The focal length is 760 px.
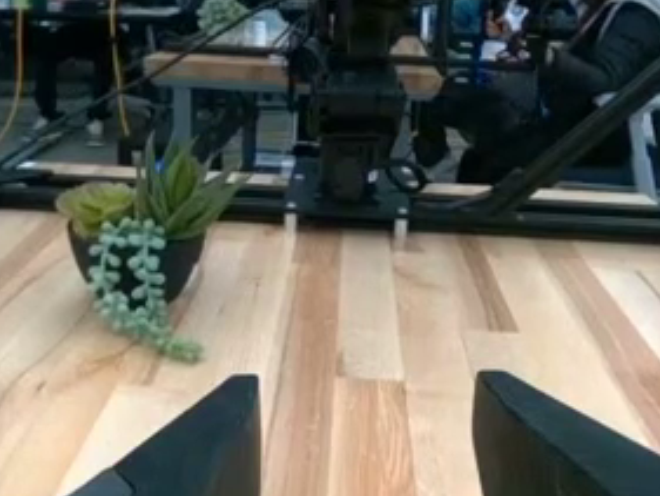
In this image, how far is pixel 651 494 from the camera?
6.8 centimetres

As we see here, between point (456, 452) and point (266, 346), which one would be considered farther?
point (266, 346)

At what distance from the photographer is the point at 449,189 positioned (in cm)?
83.3

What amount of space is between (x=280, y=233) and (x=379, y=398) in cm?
30.5

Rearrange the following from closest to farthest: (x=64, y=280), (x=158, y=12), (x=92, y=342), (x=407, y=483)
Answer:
(x=407, y=483) → (x=92, y=342) → (x=64, y=280) → (x=158, y=12)

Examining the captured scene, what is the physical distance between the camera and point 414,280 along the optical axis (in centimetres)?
64.0

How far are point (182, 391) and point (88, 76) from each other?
372.4cm

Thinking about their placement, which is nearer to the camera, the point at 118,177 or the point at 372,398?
the point at 372,398

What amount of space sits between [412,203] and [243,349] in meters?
0.320

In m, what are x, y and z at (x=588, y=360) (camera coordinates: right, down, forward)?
(0.174, 0.077, 0.517)

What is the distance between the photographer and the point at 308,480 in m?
0.379

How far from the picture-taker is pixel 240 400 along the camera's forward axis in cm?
9.4

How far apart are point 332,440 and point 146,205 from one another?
22.5cm

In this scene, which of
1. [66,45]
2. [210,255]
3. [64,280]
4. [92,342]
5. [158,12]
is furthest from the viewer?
[66,45]

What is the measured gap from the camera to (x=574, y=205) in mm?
805

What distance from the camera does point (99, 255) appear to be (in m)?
0.525

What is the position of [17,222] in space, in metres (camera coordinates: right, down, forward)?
(-0.302, -0.025, 0.725)

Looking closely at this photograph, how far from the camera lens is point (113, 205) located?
54.3 cm

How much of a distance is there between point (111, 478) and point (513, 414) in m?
0.046

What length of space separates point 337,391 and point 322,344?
2.57 inches

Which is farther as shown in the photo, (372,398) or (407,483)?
(372,398)

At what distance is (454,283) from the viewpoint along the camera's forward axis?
63.9cm

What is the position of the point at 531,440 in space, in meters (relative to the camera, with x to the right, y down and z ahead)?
(0.022, 0.021, 0.084)
